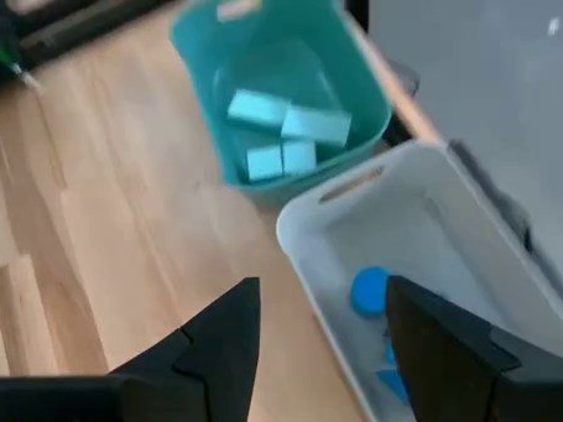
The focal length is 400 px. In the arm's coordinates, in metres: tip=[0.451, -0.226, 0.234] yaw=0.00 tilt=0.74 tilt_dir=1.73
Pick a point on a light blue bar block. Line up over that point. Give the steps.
Light blue bar block: pixel (322, 125)
Spot straight below the gripper: (344, 351)
Offset right in the image ≈ -0.012 m
Offset up in the image ≈ 0.199 m
Image right, in the arm's axes = (cos(yaw), sin(yaw)) = (cos(0.00), sin(0.00)) = (1.000, 0.000)
Image up, in the arm's axes = (-sin(yaw), cos(yaw)) = (0.000, 1.000)
Move = offset right × image right + offset up × image up = -0.012 × (1.000, 0.000) + 0.199 × (0.000, 1.000) = (-0.012, 0.199) m
Target = tip + move = (0.451, -0.226) + (-0.012, 0.199) = (0.439, -0.027) m
Distance to move = √((-0.012)² + 0.199²) = 0.199 m
Lined up to begin with (within 0.02 m)? 0.199 ≥ 0.02, so no
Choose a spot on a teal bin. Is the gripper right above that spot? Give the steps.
Teal bin: pixel (280, 51)
Spot straight below the gripper: (344, 351)
Offset right in the image ≈ -0.057 m
Offset up in the image ≈ 0.315 m
Image right, in the arm's axes = (cos(yaw), sin(yaw)) = (cos(0.00), sin(0.00)) = (1.000, 0.000)
Image up, in the arm's axes = (-sin(yaw), cos(yaw)) = (0.000, 1.000)
Move = offset right × image right + offset up × image up = -0.057 × (1.000, 0.000) + 0.315 × (0.000, 1.000) = (-0.057, 0.315) m
Target = tip + move = (0.451, -0.226) + (-0.057, 0.315) = (0.394, 0.089) m
Distance to move = √((-0.057)² + 0.315²) = 0.320 m
Lined up (within 0.02 m)? 0.320 ≥ 0.02, so no
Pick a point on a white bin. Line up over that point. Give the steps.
White bin: pixel (401, 217)
Spot straight below the gripper: (344, 351)
Offset right in the image ≈ 0.056 m
Offset up in the image ≈ 0.117 m
Image right, in the arm's axes = (cos(yaw), sin(yaw)) = (cos(0.00), sin(0.00)) = (1.000, 0.000)
Image up, in the arm's axes = (-sin(yaw), cos(yaw)) = (0.000, 1.000)
Move = offset right × image right + offset up × image up = 0.056 × (1.000, 0.000) + 0.117 × (0.000, 1.000) = (0.056, 0.117) m
Target = tip + move = (0.451, -0.226) + (0.056, 0.117) = (0.507, -0.109) m
Distance to move = √(0.056² + 0.117²) = 0.130 m
Lined up to begin with (within 0.02 m)? 0.130 ≥ 0.02, so no
